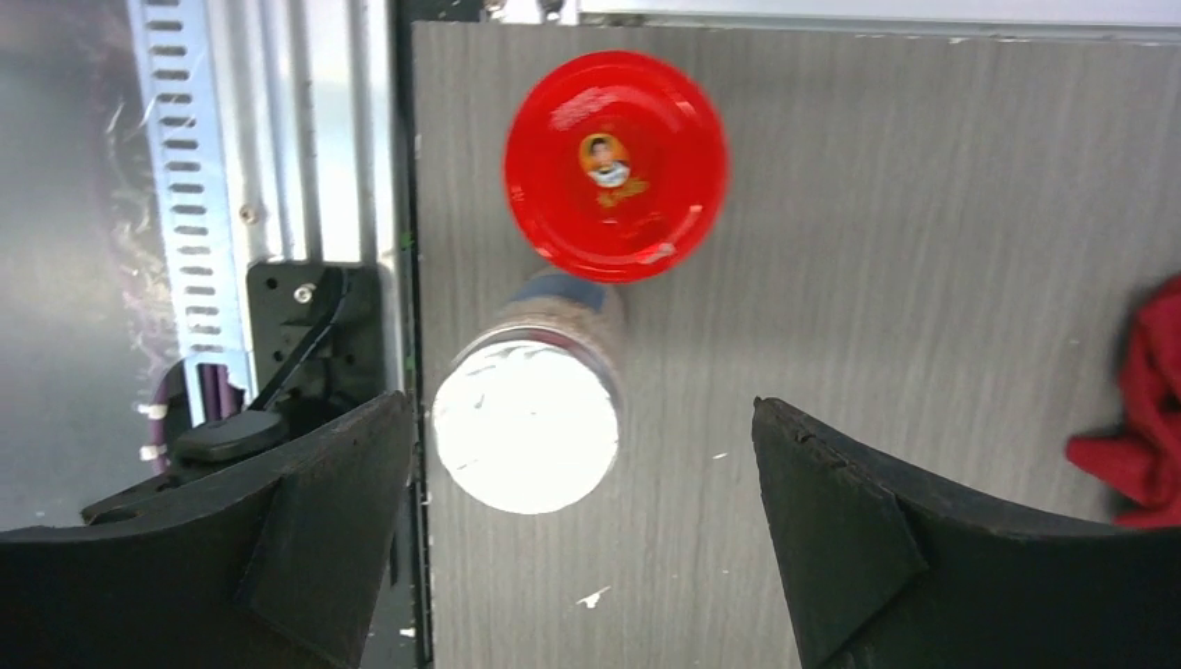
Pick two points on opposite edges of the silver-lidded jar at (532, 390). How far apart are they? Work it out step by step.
Real size ≈ 5.1 cm
Opposite edges: (452, 366), (619, 417)
Apparent size = sqrt((619 - 452)^2 + (417 - 366)^2) = 175 px
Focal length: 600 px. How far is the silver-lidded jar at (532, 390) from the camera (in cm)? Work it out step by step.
Distance from the camera = focal length * real size / apparent size = 600 * 5.1 / 175 = 17.5 cm
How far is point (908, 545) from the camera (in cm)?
7.8
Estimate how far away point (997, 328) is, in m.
0.313
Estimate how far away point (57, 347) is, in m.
0.337
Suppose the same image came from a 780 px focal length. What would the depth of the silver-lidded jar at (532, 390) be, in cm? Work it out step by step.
Distance from the camera = focal length * real size / apparent size = 780 * 5.1 / 175 = 22.7 cm
